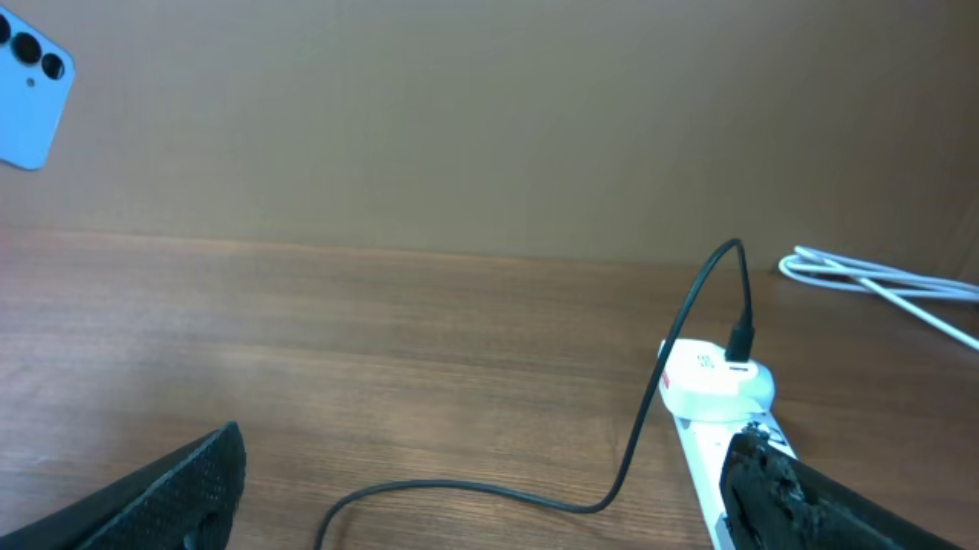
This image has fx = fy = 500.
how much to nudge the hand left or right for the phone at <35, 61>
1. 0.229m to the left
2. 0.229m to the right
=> 1
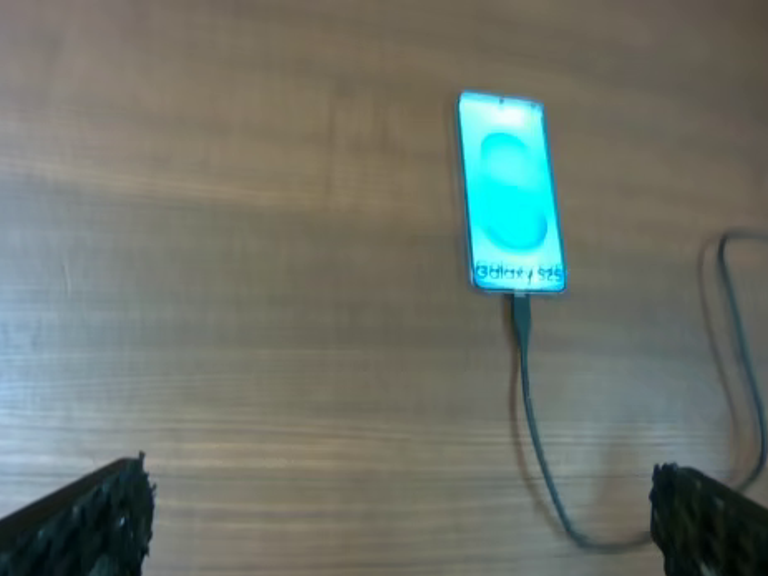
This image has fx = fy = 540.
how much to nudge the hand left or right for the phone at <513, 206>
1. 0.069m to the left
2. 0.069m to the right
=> 2
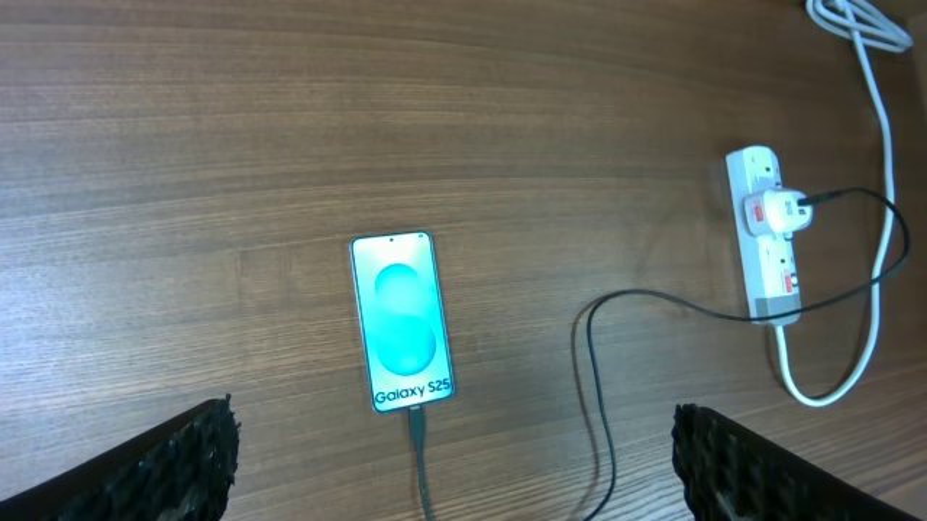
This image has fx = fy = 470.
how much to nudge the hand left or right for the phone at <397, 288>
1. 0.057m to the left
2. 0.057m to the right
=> 1
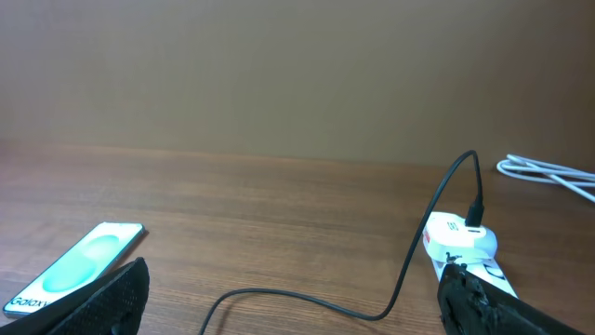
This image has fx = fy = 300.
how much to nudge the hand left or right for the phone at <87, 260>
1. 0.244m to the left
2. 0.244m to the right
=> 1
